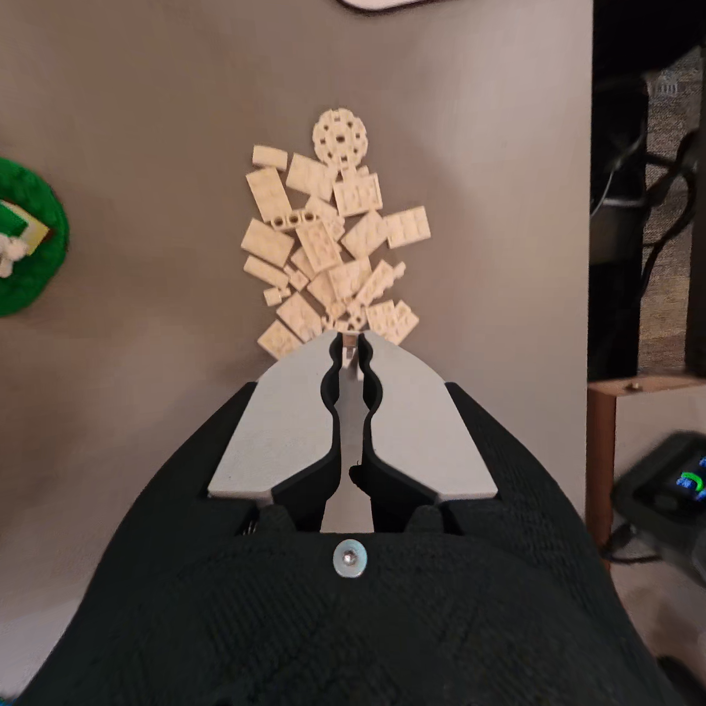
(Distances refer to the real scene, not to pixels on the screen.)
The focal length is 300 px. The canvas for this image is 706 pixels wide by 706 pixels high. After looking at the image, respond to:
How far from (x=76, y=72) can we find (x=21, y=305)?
0.381ft

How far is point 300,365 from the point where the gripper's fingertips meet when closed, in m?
0.046

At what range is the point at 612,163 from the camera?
193 mm

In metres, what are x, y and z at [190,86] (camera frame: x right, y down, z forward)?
(-0.081, -0.133, 0.148)

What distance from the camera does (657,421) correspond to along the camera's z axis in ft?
0.651

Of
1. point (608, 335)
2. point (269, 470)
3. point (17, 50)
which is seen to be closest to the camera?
point (269, 470)

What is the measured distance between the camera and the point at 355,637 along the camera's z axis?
4.1 cm

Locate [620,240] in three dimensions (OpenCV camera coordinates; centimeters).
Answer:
(21.1, -8.9, 23.3)

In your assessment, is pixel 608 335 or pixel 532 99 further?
pixel 608 335

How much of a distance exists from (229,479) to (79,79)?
0.675 feet

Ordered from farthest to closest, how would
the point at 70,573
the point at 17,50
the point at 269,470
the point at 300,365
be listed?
the point at 70,573, the point at 17,50, the point at 300,365, the point at 269,470

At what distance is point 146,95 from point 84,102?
3.0cm

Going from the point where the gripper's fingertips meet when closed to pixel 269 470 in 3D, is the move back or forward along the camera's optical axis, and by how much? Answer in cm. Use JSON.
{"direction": "back", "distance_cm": 7.6}

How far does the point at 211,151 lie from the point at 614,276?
0.313 metres

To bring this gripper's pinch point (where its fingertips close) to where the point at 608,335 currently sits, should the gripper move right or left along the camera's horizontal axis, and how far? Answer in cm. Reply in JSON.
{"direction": "right", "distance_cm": 23.8}

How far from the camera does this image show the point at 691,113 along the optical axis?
0.232m

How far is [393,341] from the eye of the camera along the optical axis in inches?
6.78

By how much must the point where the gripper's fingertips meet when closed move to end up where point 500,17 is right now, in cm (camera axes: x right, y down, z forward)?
(7.8, -16.9, 1.2)

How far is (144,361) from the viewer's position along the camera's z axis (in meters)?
0.163

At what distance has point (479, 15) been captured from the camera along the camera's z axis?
155 mm

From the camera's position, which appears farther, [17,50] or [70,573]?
[70,573]

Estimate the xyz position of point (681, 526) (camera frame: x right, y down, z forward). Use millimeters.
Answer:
(179, 94, 161)

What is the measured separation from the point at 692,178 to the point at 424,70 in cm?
26.3

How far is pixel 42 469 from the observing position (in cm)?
16.6

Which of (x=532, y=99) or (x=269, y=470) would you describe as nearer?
(x=269, y=470)

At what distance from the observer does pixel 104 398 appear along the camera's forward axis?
0.164 m

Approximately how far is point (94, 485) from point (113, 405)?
49mm
